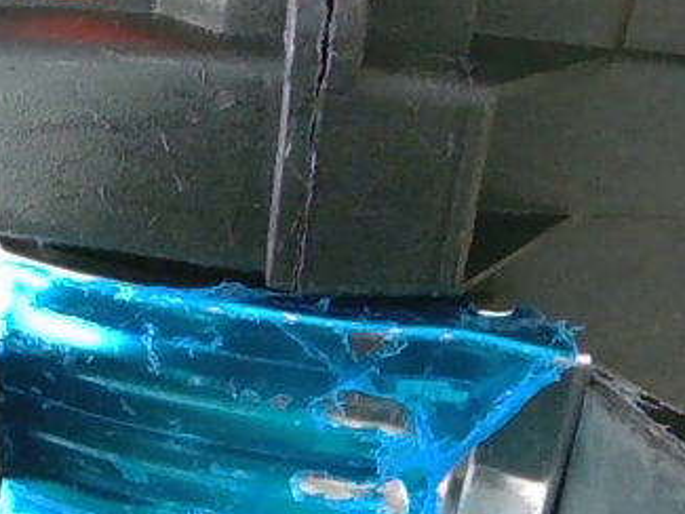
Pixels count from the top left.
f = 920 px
How far back from the lens is the surface at 565,20? Use meters. Digits only.
Answer:
0.140
How far back from the lens is the surface at 167,274? Use meters. Digits only.
Answer:
0.123
How far back from the lens is the surface at 116,283? Use meters. Digits only.
Answer:
0.119
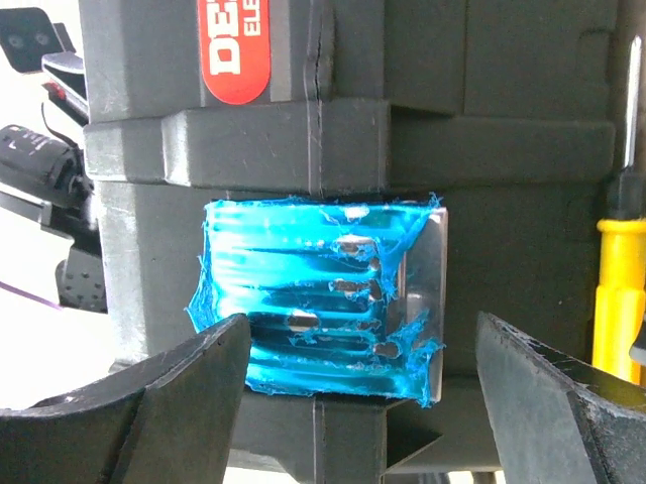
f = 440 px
How far back from the lens is the surface at 316,351? Use meters. Digits only.
Answer:
0.139
How far back from the lens is the surface at 368,321? Use meters. Digits only.
Answer:
0.133
How far back from the lens is the surface at 393,319? Use meters. Digits only.
Answer:
0.132
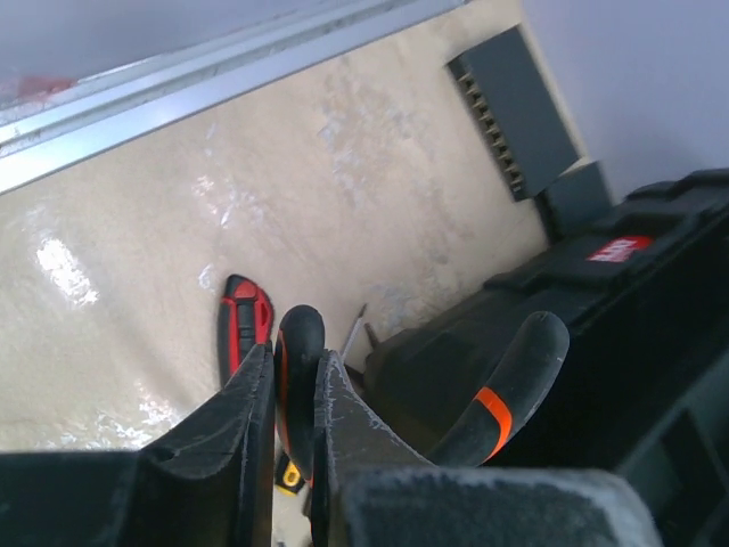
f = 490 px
How far back from the lens is the surface at 685,383? Use meters. Digits only.
Answer:
0.281
How far back from the lens is the surface at 653,231? Use meters. Digits only.
Answer:
0.386
How far back from the lens is the surface at 237,471? Use meters. Digits only.
Answer:
0.061
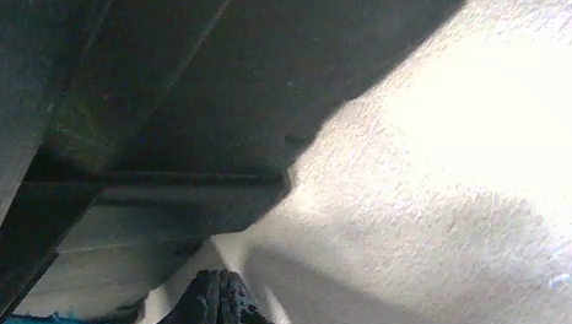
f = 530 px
How far back from the lens is the surface at 480,242? Use meters. Digits only.
Answer:
0.110
How far back from the lens is the surface at 514,210? Use meters. Digits only.
Answer:
0.106
How far back from the lens is the surface at 390,269? Use meters. Digits only.
Answer:
0.125
